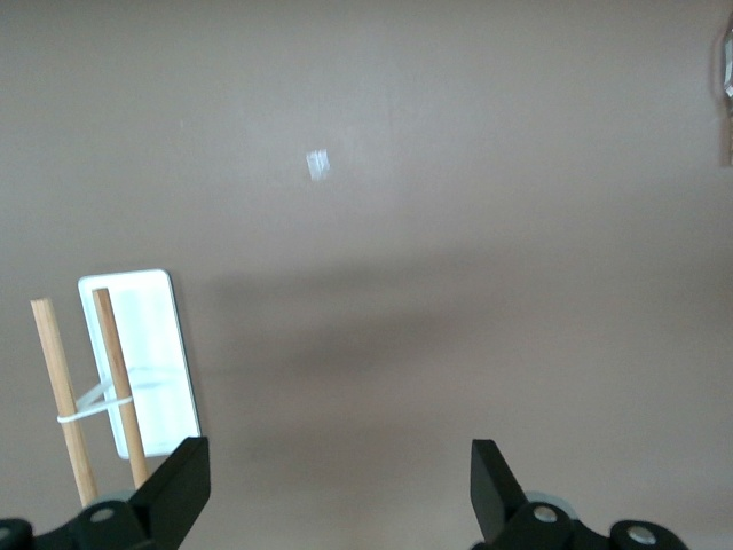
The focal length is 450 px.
Calculate the distance from the surface at 541,355 to the surface at 242,122.
46.8 centimetres.
How far is the surface at 577,419 from me, looking through this camera?
59.7 centimetres.
Now find how far the surface at 577,419 is from the surface at 355,195.
42.1 centimetres.
Guess how far the surface at 355,195 is from the lens.
52.7 centimetres.
Please tell me the depth of the surface at 242,122 as seen from the camera.
50.5 centimetres.
What's the depth to the surface at 95,446?
57.1 centimetres.
How far is it from the surface at 53,196 over to the surface at 95,446?
31.9 centimetres.
